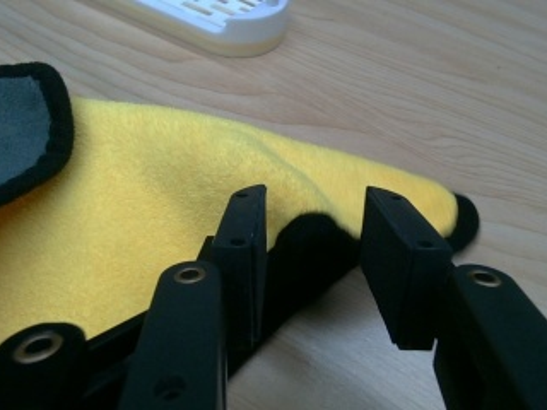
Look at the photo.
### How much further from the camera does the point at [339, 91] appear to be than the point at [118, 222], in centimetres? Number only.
7.4

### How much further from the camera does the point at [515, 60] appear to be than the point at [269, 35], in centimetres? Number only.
3.5

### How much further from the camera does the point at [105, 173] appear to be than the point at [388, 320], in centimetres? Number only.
7.3

